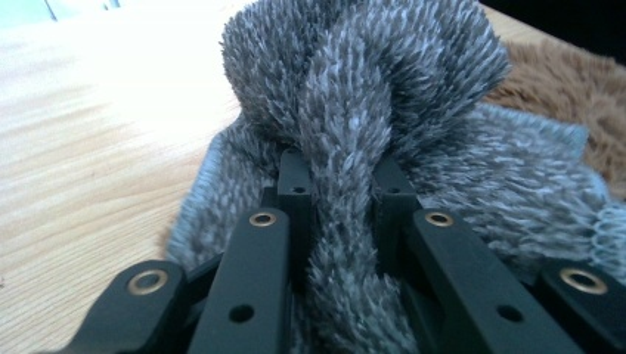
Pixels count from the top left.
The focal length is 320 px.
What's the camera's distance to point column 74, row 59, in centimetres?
Its depth is about 30.6 cm.
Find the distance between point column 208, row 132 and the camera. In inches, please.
Depth: 10.2 in.
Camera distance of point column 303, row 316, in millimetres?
Maybe 82 mm.
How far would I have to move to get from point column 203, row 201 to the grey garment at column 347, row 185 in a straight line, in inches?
They're about 2.0 in apart.
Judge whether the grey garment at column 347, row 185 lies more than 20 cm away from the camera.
Nope
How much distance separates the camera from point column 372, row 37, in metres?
0.089 m.
